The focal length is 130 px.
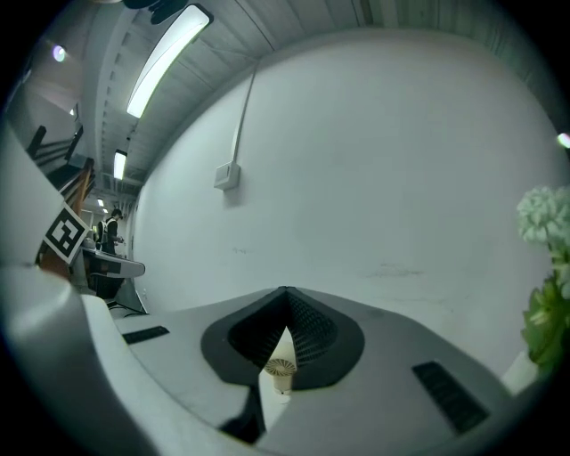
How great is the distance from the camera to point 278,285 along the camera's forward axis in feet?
1.096

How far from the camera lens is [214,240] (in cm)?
47.5

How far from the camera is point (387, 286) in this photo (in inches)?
8.95

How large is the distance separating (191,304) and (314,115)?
0.940 m

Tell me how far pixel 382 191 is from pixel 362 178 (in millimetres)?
55

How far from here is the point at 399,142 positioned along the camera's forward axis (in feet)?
0.795

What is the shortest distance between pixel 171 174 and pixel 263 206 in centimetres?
113.2

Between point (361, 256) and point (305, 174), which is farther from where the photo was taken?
point (305, 174)

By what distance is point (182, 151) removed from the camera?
0.875m

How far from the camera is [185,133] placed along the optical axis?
96.1 cm

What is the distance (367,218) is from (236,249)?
380 millimetres

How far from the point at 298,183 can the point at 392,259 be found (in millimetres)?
285

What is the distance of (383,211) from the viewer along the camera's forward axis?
252 millimetres

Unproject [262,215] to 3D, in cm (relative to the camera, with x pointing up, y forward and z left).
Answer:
(2.9, 38.6, 7.2)

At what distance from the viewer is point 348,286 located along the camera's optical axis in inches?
10.35

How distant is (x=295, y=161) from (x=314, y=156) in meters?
0.057

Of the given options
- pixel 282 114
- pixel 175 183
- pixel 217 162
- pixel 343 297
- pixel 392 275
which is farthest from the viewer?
pixel 175 183

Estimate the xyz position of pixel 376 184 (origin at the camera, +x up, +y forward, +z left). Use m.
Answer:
(0.090, 0.263, -0.200)

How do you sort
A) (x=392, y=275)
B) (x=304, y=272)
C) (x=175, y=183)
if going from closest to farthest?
(x=392, y=275) → (x=304, y=272) → (x=175, y=183)

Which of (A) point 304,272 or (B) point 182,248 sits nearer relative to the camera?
(A) point 304,272

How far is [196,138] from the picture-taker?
763 mm

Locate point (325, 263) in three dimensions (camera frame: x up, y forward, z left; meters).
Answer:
(-0.086, 0.292, -0.087)

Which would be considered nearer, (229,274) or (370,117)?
(370,117)
